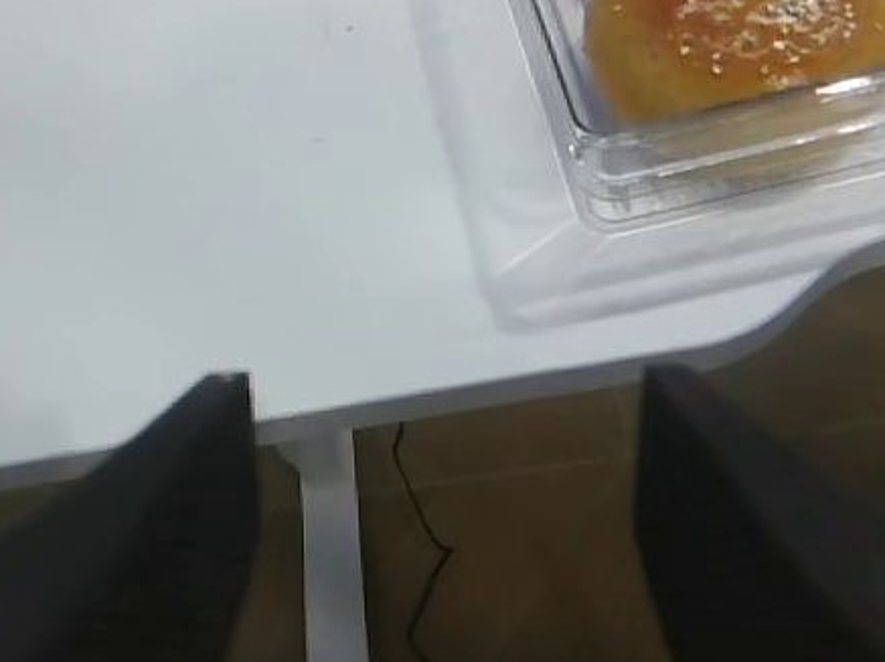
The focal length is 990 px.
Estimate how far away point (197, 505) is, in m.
0.097
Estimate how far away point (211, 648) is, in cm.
10.3
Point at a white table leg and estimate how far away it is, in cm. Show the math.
Position in the image: (337, 598)
Endpoints: (305, 603), (364, 597)
Apparent size = sqrt((364 - 305)^2 + (603 - 597)^2) = 59 px
True size: about 6.3 cm
Distance from the camera = focal length * true size / apparent size = 990 * 6.3 / 59 = 105.7 cm
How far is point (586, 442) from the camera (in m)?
1.121
